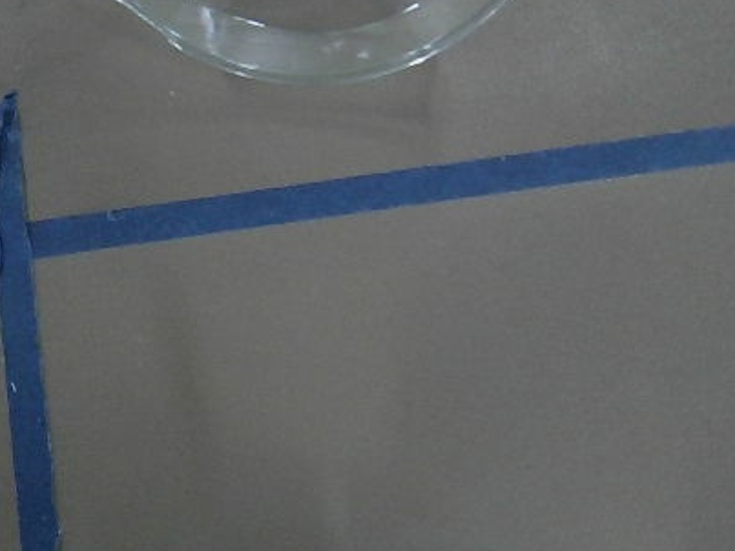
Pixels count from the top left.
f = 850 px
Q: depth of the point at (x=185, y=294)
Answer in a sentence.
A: Its depth is about 210 millimetres.
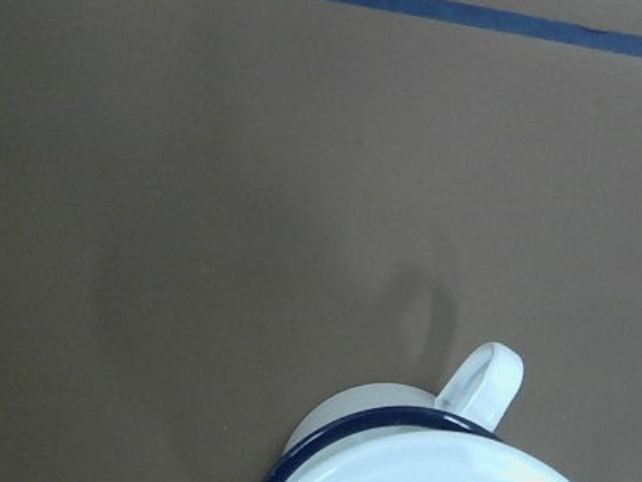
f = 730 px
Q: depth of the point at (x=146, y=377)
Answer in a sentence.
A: Its depth is about 341 millimetres.
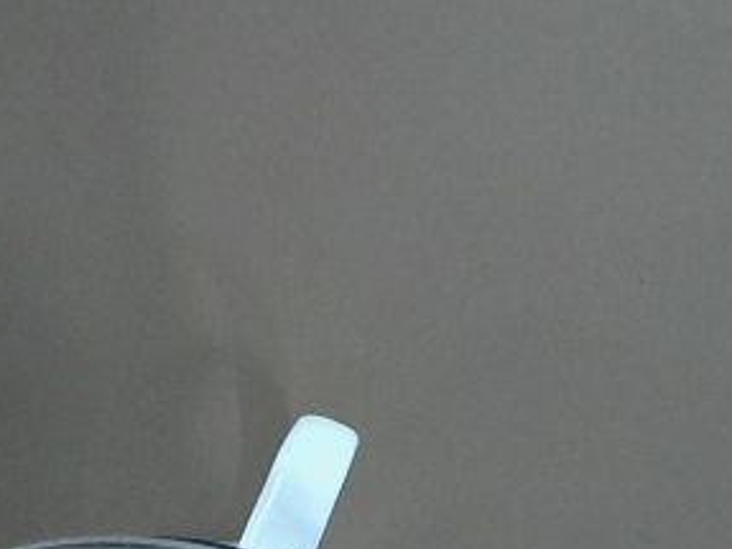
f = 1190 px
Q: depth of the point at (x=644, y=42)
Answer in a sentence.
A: Its depth is about 344 millimetres.
